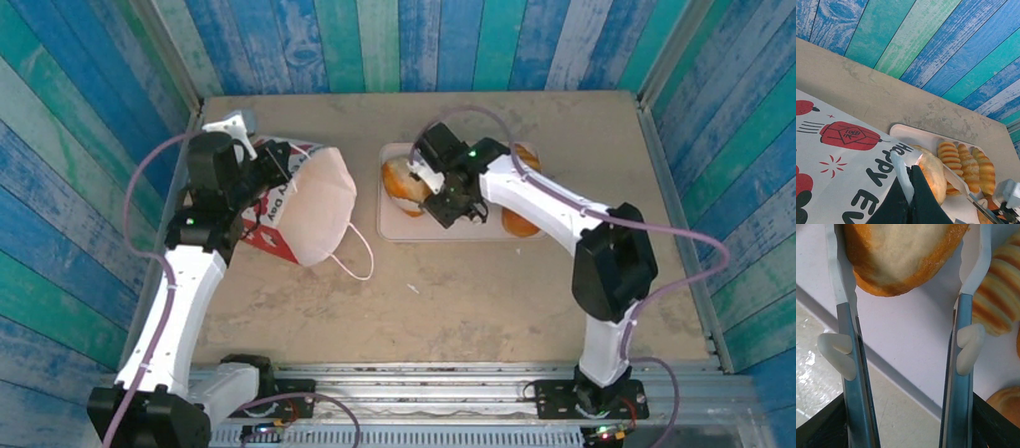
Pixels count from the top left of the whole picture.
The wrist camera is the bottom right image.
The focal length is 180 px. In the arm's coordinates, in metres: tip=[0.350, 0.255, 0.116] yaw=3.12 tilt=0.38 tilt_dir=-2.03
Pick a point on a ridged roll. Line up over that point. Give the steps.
Ridged roll: pixel (1007, 289)
Where the gripper would land: (891, 351)
Offset right in the image ≈ 0.103 m
Offset up in the image ≈ 0.062 m
Image right, in the arm's axes = (cos(yaw), sin(yaw)) = (cos(3.12), sin(3.12)) = (-1.000, 0.022)
Image up, in the arm's axes = (-sin(yaw), cos(yaw)) = (-0.022, -1.000)
Move = offset right × image right + offset up × image up = 0.103 × (-1.000, 0.022) + 0.062 × (-0.022, -1.000) = (-0.104, -0.060) m
New position = tip + move = (0.350, 0.255) + (-0.104, -0.060) = (0.246, 0.195) m
Length of the move = √((-0.104)² + (-0.060)²) = 0.120 m
Lined up before the move (within 0.02 m)? 0.120 ≥ 0.02, so no
